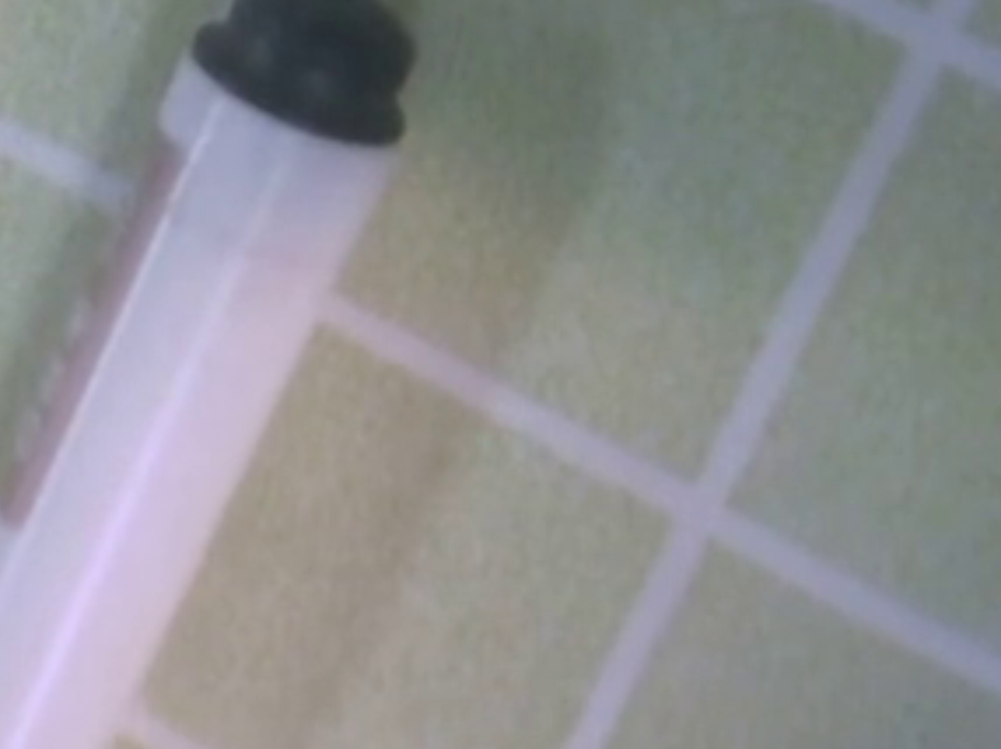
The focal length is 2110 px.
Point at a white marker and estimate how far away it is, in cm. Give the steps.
Position in the image: (110, 460)
Edges: (30, 459), (212, 532)
Size in pixels = sqrt((212 - 30)^2 + (532 - 459)^2) = 196 px
Actual size ≈ 1.5 cm
Distance from the camera = focal length * actual size / size in pixels = 2110 * 1.5 / 196 = 16.1 cm
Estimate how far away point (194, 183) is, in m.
0.150
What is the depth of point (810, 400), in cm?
15.7
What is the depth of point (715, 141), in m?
0.155
